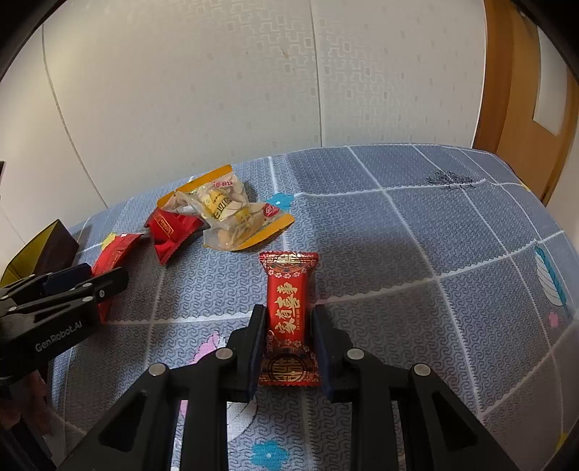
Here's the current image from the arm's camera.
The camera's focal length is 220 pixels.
Give me the depth of the spot at (457, 177). Around 20.5 cm.
Give me the depth of the spot at (311, 409). Around 9.5 cm.
Give me the depth of the spot at (368, 433). Around 4.2 cm.
